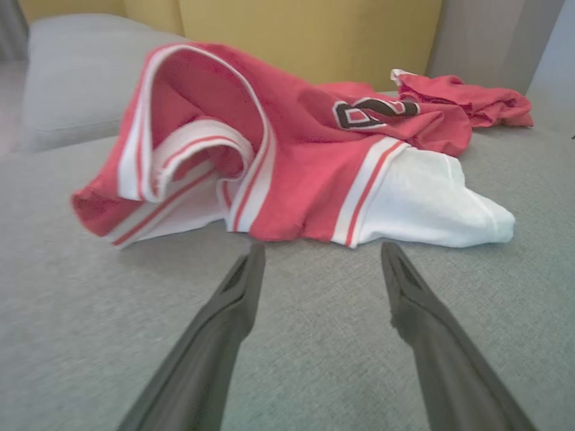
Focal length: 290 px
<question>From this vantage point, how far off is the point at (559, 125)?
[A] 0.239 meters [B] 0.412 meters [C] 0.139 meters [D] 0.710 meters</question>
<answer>D</answer>
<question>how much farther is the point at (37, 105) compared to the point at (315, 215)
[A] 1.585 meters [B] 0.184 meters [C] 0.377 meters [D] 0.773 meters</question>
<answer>C</answer>
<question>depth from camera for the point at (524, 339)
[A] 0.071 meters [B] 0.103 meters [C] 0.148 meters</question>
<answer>C</answer>
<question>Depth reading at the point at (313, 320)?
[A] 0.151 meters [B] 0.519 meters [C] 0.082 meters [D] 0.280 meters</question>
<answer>A</answer>
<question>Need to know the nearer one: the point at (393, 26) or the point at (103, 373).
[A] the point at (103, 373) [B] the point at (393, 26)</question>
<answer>A</answer>
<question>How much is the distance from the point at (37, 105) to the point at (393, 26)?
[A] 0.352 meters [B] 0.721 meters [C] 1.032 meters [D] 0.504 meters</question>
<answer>B</answer>
